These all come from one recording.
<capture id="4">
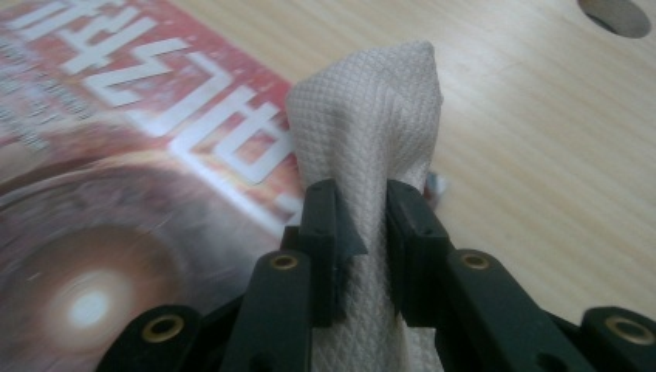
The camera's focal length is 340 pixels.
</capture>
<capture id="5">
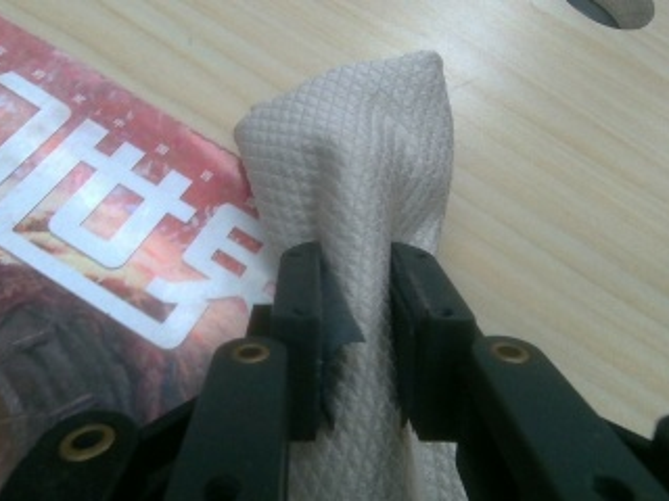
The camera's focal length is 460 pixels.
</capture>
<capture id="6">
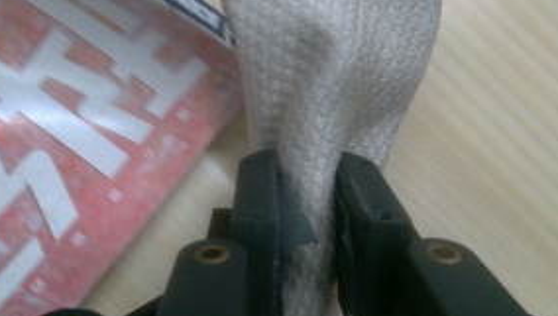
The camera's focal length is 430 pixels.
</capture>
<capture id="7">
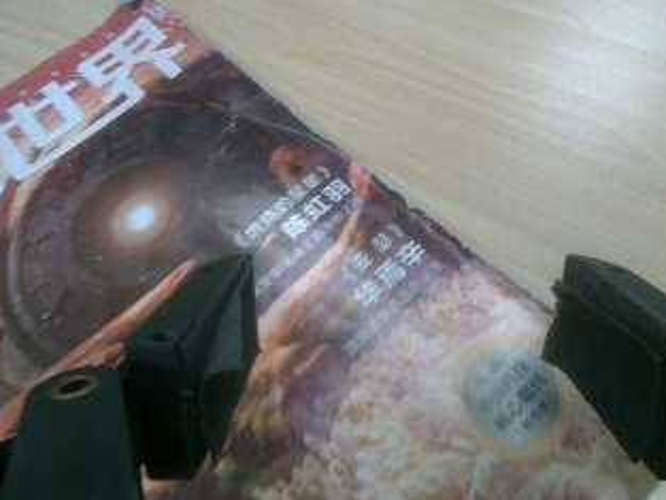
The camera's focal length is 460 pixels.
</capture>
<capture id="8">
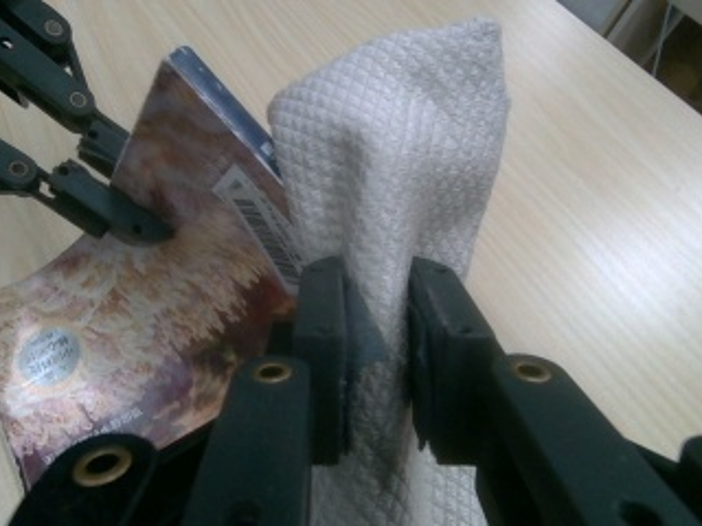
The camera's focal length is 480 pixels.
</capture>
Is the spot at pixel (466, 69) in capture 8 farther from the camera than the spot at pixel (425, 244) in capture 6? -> Yes.
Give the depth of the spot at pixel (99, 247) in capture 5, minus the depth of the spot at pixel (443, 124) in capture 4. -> -1.8 in.
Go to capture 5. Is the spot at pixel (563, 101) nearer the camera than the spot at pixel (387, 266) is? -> No.
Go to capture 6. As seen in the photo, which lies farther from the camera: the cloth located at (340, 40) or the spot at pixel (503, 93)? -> The spot at pixel (503, 93).
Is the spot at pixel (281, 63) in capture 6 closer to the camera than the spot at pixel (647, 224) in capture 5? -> Yes.
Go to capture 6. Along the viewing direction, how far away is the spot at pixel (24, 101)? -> 4.1 in.
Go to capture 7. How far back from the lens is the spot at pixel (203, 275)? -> 3.5 in.
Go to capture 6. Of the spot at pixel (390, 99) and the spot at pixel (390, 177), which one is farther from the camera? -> The spot at pixel (390, 177).
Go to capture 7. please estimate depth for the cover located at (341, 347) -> 5.4 in.
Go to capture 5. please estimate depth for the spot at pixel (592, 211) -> 6.1 in.
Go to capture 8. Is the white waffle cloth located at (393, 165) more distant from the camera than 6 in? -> No.
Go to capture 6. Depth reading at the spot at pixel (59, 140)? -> 4.2 in.
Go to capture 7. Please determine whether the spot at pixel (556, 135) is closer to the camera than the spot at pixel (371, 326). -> No.
